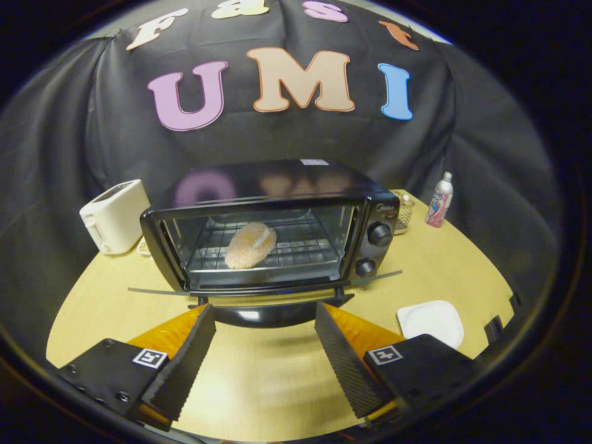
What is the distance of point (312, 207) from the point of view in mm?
228

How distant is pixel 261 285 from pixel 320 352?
0.148 metres

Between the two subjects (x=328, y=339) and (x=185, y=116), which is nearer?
(x=328, y=339)

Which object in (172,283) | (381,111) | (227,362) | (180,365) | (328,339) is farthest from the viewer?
(381,111)

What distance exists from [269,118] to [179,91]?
336mm

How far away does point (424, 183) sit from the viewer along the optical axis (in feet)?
2.628

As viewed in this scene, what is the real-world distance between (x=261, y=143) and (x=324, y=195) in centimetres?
48.5

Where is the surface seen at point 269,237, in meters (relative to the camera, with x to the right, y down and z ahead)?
(-0.037, 0.026, 0.285)

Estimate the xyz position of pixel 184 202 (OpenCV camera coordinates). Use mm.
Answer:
(-130, -28, 211)

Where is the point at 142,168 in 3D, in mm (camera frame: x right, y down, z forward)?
(-555, -241, 564)

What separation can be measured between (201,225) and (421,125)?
0.902 metres

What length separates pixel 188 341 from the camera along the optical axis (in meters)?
0.076

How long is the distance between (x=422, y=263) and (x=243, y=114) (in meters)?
0.685

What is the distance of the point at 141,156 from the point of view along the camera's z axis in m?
0.541

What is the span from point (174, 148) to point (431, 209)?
2.827ft

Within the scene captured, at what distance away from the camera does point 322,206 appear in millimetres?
231

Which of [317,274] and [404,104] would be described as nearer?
[317,274]

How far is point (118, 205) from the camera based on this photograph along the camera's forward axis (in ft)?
1.085

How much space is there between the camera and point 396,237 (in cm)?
47.2

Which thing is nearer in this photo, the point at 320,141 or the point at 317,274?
the point at 317,274

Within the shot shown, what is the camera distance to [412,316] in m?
0.258

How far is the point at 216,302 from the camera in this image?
28.8 centimetres

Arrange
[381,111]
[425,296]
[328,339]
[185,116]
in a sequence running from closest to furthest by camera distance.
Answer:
[328,339], [425,296], [185,116], [381,111]
